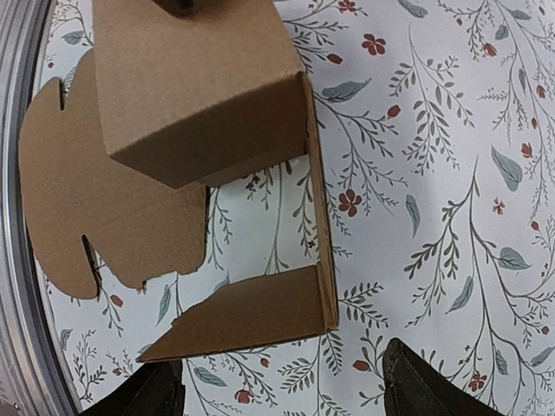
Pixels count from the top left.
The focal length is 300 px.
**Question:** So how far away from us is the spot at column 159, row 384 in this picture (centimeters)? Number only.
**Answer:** 7.3

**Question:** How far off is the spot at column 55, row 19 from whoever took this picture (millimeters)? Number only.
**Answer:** 196

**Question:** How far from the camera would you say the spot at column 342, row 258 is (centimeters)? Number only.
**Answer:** 16.5

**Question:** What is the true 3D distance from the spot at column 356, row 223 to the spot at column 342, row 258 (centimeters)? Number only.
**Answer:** 2.2

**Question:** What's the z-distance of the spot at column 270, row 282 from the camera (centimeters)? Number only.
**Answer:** 14.9

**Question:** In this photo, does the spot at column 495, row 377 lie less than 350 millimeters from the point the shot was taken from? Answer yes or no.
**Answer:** yes

